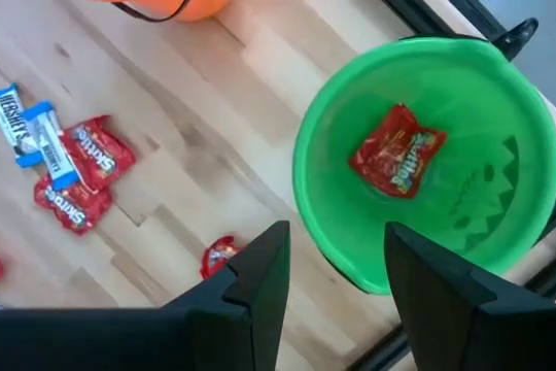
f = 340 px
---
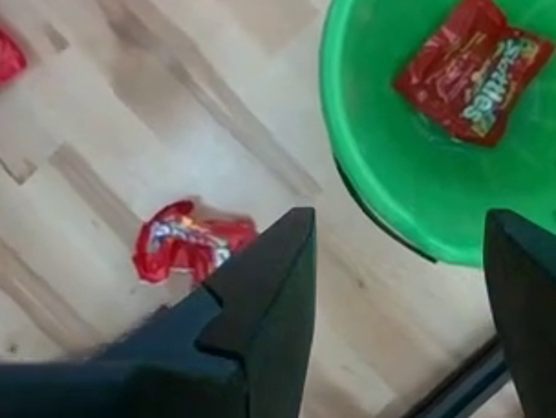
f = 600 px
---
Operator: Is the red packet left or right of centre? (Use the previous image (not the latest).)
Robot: right
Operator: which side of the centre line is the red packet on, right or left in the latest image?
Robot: right
